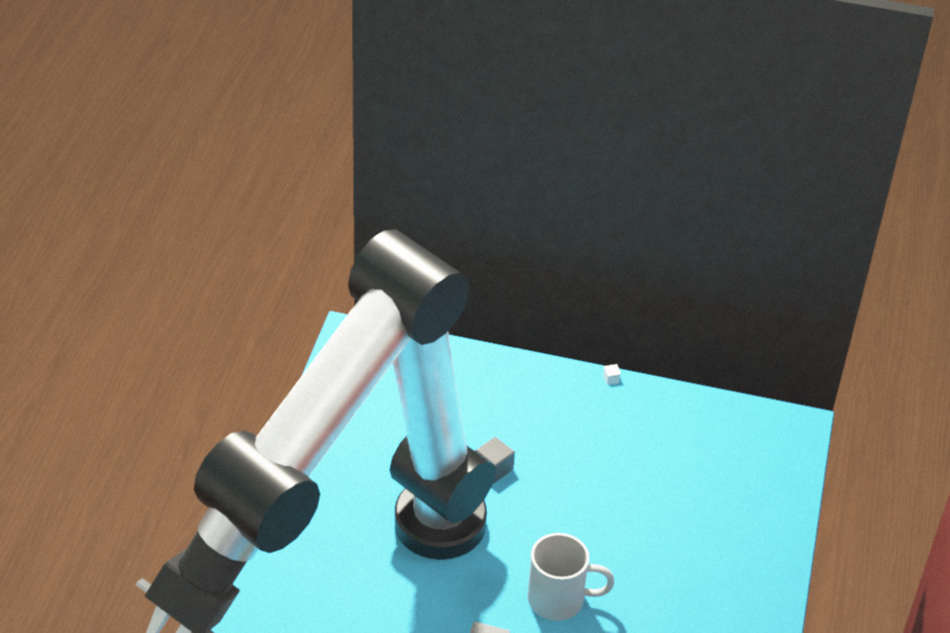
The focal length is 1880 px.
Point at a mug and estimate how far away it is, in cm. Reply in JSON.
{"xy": [561, 577], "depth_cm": 238.1}
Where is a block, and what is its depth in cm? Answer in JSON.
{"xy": [612, 374], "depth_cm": 273.6}
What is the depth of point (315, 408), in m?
2.075
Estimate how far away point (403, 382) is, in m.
2.263
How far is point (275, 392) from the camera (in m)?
3.885
